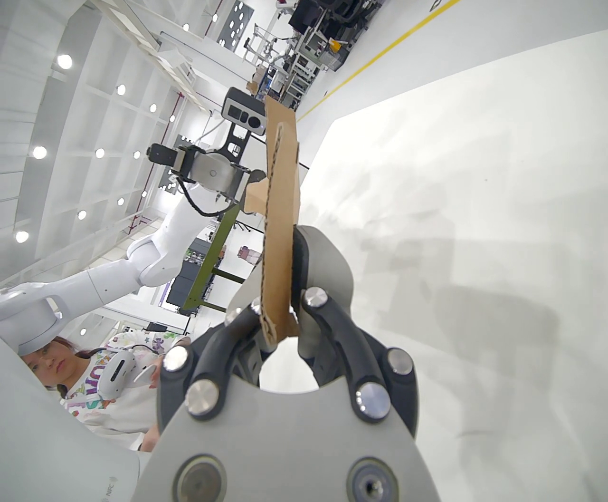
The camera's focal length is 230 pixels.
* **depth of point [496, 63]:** 206 mm
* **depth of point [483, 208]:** 176 mm
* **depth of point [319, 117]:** 2730 mm
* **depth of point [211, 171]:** 307 mm
